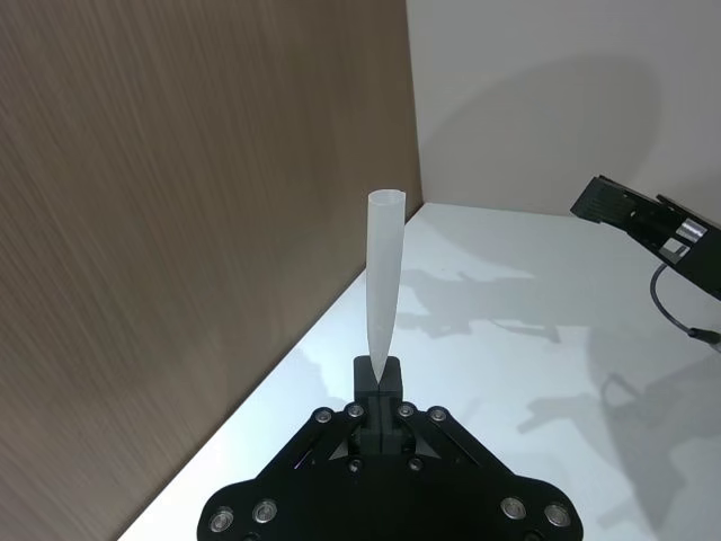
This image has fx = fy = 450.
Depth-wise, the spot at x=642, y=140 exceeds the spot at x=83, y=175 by 29.4 centimetres.
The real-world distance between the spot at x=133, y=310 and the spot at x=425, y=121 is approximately 55.4 centimetres.
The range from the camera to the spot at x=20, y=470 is 30.3 centimetres.
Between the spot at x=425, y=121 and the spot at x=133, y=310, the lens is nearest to the spot at x=133, y=310.
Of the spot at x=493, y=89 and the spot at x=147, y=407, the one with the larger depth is the spot at x=493, y=89.
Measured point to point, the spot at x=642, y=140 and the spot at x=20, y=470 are 75.6 centimetres apart.
